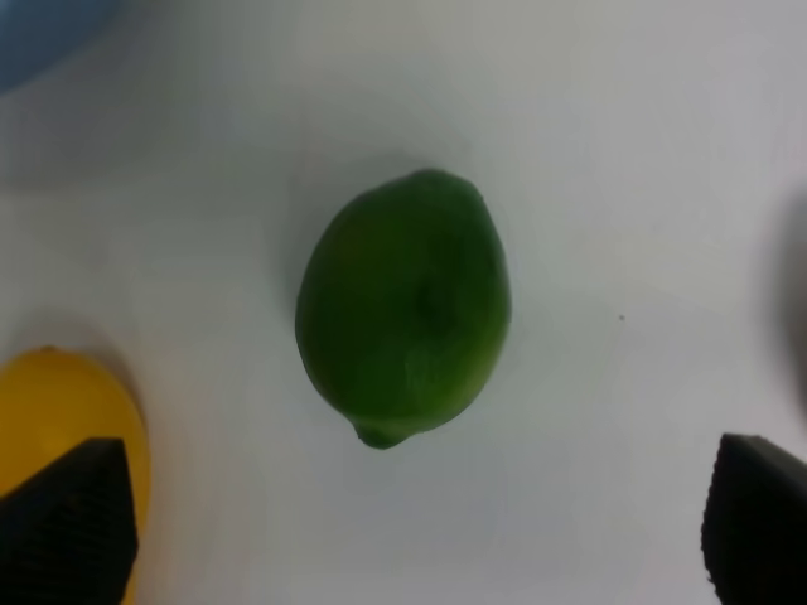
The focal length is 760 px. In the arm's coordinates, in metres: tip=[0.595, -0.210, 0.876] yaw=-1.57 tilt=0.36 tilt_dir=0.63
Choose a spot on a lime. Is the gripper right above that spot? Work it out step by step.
Lime: at (401, 320)
Going straight down, the gripper lands at: (506, 354)
Offset right in the image ≈ -0.023 m
Offset up in the image ≈ 0.019 m
Image right, in the arm's axes = (cos(yaw), sin(yaw)) = (cos(-1.57), sin(-1.57)) = (0.001, -1.000)
Image up, in the arm's axes = (-sin(yaw), cos(yaw)) = (1.000, 0.001)
Move = offset right × image right + offset up × image up = -0.023 × (0.001, -1.000) + 0.019 × (1.000, 0.001) = (0.019, 0.023) m
New position = tip + move = (0.595, -0.210) + (0.019, 0.023) = (0.614, -0.187) m
Length of the move = √(0.019² + 0.023²) = 0.030 m
Lined up (within 0.02 m)? 0.030 ≥ 0.02, so no
